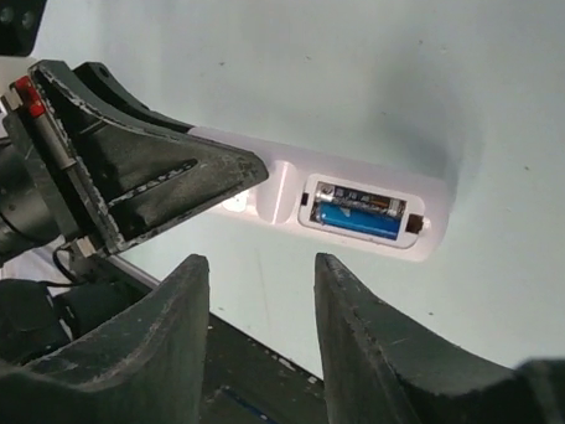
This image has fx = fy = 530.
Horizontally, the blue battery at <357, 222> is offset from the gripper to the right.
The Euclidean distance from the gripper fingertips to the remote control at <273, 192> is 12.3 centimeters.
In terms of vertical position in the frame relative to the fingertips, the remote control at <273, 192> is further up.
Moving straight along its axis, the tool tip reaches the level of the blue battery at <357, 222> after 7.8 centimeters.
